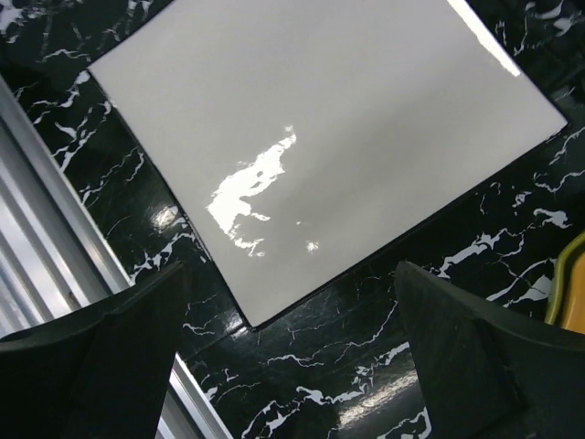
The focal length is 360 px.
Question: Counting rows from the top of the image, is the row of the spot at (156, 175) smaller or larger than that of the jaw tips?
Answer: smaller

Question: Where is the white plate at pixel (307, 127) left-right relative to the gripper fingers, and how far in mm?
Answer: 10 mm right

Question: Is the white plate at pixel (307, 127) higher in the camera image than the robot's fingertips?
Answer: yes

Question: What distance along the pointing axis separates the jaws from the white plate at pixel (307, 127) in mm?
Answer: about 122 mm

